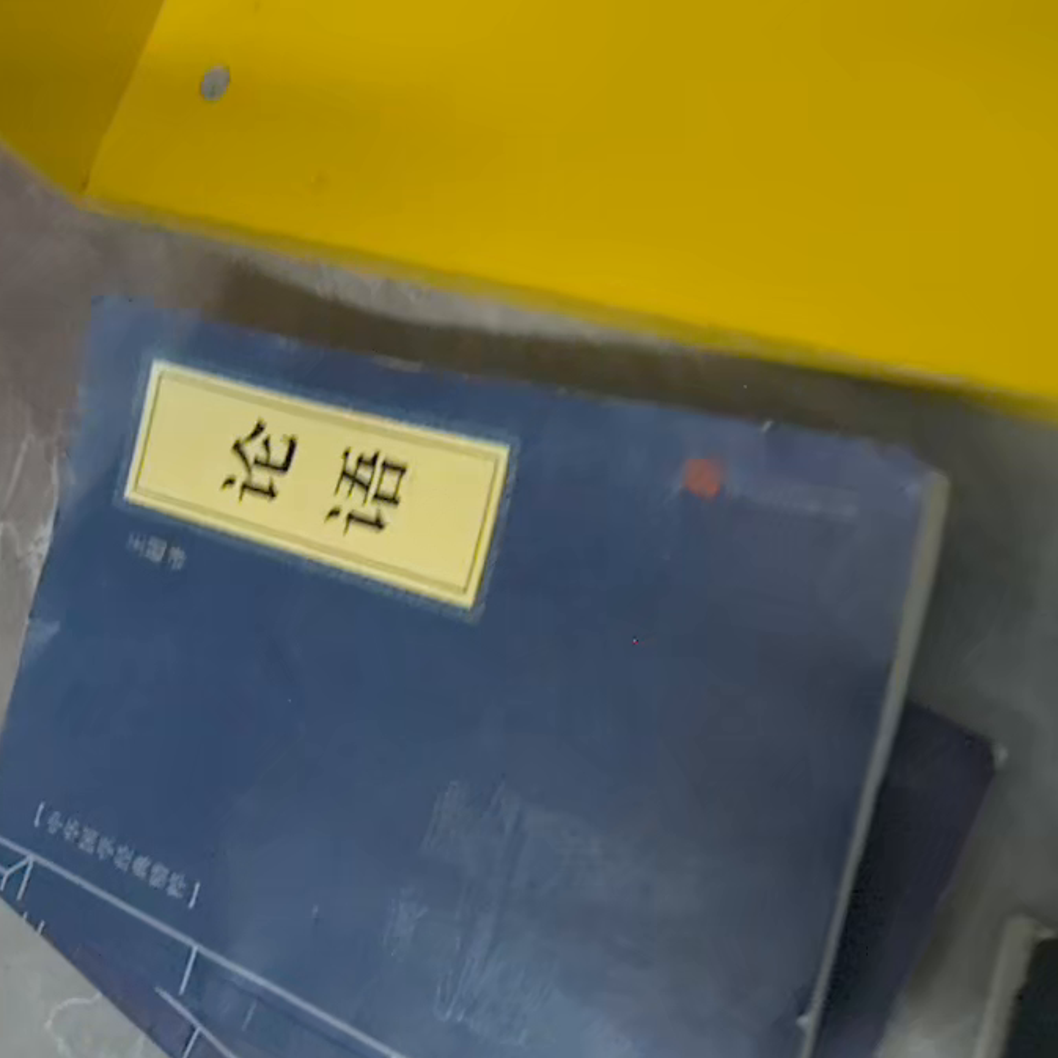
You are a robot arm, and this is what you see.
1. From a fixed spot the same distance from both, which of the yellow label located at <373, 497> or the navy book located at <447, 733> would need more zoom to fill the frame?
the yellow label
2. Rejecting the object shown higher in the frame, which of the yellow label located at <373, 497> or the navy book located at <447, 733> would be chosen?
the navy book
